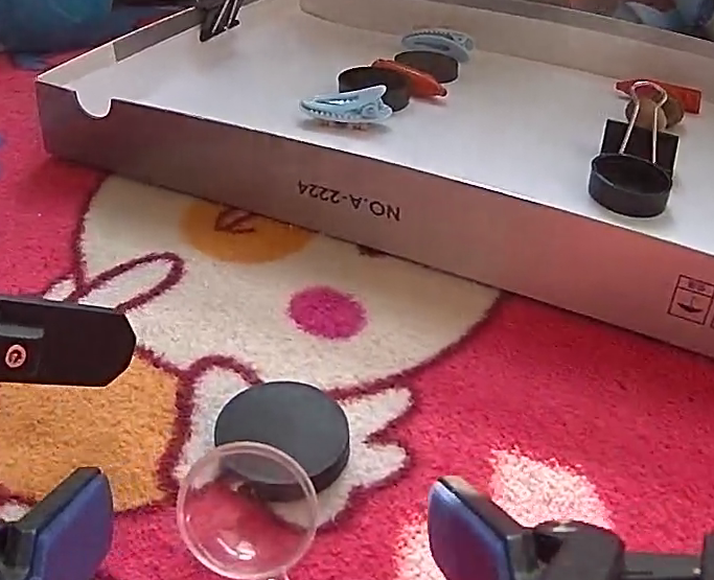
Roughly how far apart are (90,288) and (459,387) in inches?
4.75

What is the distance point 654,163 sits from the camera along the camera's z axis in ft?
1.013

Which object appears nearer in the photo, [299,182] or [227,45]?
[299,182]

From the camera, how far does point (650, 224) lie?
0.282 meters

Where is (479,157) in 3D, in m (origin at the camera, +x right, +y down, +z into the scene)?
(0.051, -0.055, 0.319)

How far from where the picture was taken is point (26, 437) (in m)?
0.189

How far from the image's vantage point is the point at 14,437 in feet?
0.621

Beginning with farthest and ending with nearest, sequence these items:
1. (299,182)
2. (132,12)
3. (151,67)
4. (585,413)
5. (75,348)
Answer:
1. (132,12)
2. (151,67)
3. (299,182)
4. (585,413)
5. (75,348)

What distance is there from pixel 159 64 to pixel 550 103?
7.52 inches

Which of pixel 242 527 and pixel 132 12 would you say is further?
pixel 132 12

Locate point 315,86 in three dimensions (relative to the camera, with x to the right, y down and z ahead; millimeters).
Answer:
(-19, -99, 371)

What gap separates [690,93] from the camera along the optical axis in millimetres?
366

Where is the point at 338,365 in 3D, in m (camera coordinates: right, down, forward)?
(-0.005, 0.021, 0.217)

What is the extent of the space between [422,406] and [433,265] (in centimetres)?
5.9

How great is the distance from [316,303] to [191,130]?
0.082 metres

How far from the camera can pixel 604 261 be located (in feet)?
0.728

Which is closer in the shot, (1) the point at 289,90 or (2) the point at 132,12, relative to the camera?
(1) the point at 289,90

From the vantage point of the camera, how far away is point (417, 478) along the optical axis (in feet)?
0.616

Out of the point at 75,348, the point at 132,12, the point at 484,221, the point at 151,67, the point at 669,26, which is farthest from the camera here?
the point at 132,12

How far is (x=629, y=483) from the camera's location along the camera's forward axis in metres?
0.186

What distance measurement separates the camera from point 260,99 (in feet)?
1.171

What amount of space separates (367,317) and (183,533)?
0.091m

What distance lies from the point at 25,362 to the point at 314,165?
0.127 metres
